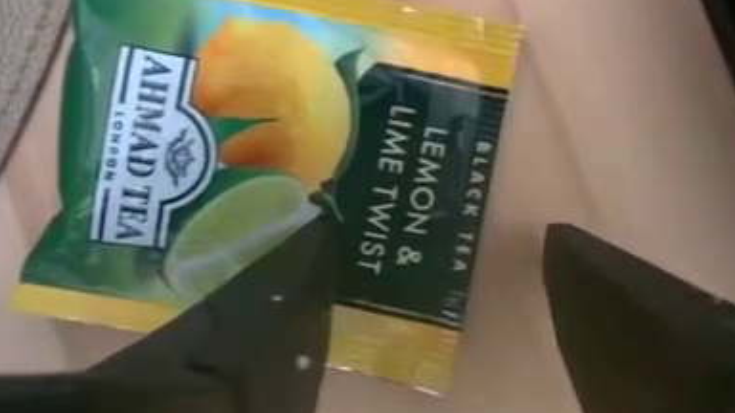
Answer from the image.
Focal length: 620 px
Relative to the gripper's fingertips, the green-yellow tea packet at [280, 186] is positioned three centimetres to the left, one centimetre up and zero centimetres back.
